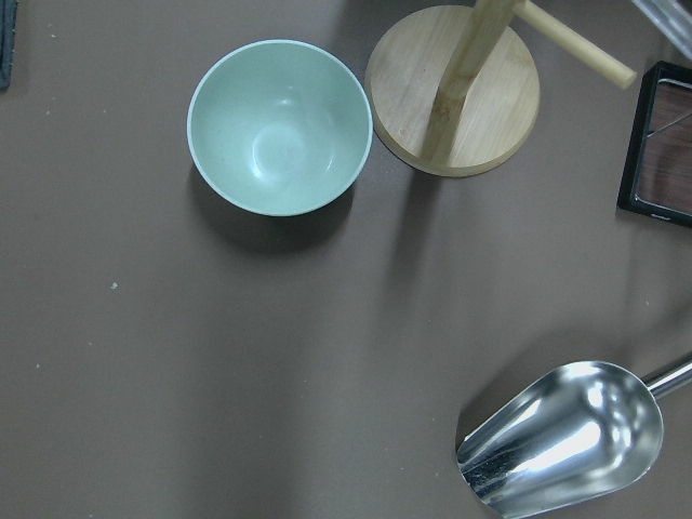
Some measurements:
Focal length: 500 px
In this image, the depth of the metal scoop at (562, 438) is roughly 38 cm.
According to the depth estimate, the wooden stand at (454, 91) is 40 cm from the camera.
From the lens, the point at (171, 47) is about 43 cm away.
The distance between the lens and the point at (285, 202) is 39 cm.
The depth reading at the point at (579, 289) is 41 cm.
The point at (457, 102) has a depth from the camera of 41 cm.
